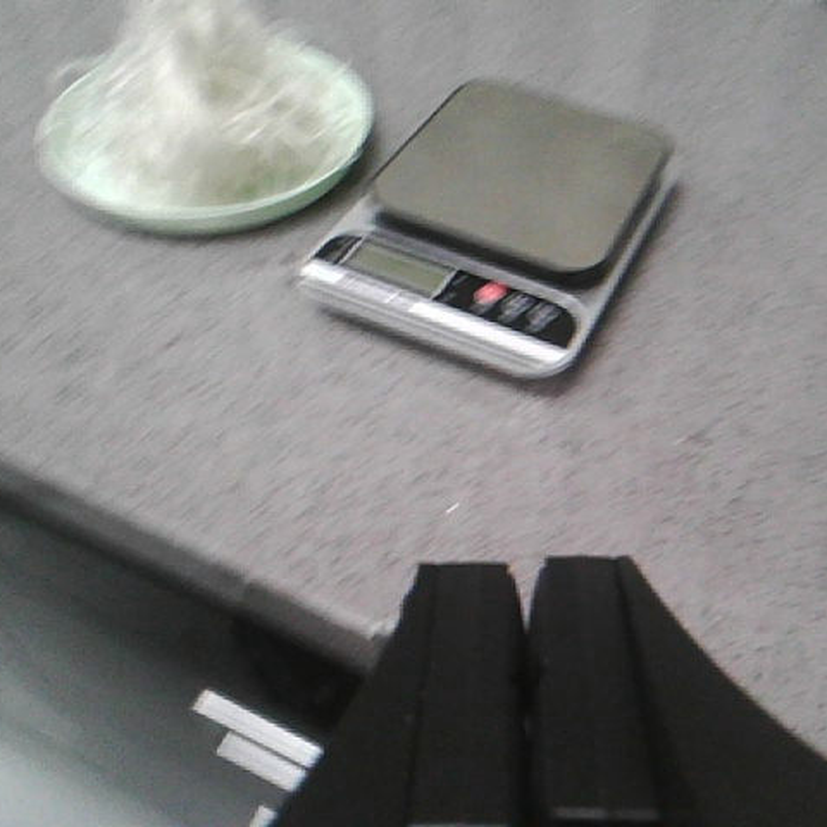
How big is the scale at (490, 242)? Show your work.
Actual span ≈ 14.2 cm
Edges: (375, 177), (628, 268)
Span in pixels = √((628 - 375)² + (268 - 177)²) = 269 px
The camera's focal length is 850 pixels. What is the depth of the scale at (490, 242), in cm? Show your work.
Depth = focal length × actual span / span in pixels = 850 × 14.2 / 269 = 44.9 cm
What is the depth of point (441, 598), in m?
0.102
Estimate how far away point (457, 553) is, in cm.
34.7
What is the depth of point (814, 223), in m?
0.514
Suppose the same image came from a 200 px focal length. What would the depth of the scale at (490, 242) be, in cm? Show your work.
Depth = focal length × actual span / span in pixels = 200 × 14.2 / 269 = 10.6 cm
